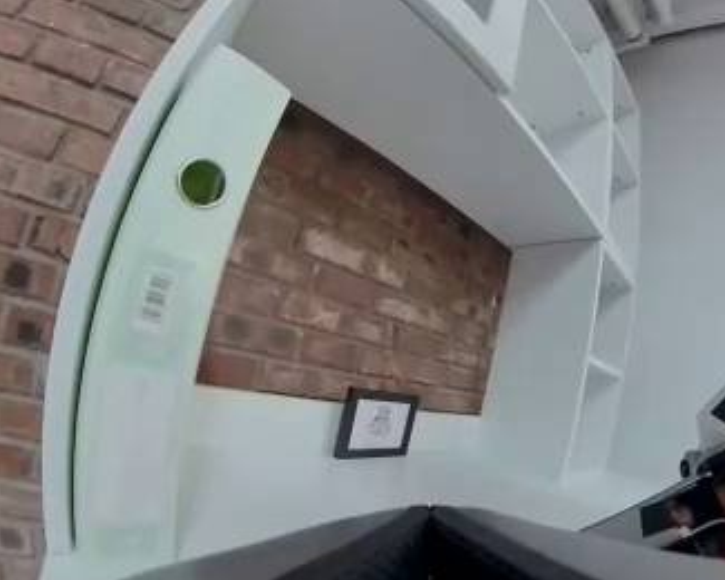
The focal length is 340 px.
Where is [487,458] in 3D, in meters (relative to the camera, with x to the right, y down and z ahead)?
(0.264, 0.367, 0.634)

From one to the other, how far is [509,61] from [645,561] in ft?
1.61

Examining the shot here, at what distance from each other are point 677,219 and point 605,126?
0.56 m

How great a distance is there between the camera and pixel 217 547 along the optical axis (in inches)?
8.00

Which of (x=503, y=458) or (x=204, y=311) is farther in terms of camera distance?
(x=503, y=458)

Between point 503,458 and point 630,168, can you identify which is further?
point 630,168

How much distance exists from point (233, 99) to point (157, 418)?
189 millimetres

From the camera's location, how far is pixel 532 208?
59.3cm

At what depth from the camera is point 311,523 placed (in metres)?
0.27

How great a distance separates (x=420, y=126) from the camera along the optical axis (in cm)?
48.5

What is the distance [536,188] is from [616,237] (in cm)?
50.5

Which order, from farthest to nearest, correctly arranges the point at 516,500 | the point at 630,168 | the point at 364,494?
1. the point at 630,168
2. the point at 516,500
3. the point at 364,494

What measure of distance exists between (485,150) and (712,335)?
3.024ft

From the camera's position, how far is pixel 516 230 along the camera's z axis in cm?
69.8

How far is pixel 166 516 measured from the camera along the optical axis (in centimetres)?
16.8

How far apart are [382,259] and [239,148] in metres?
0.48

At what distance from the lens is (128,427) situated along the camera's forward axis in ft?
0.53

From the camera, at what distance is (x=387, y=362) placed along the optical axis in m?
0.66

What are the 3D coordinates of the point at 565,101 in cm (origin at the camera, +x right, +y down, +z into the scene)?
(44.7, -46.3, 66.0)

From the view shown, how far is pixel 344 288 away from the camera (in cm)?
61.8

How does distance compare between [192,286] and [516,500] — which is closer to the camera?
[192,286]

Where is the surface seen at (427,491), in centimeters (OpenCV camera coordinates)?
(7.9, 27.2, 39.5)

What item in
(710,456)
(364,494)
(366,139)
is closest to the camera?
(710,456)
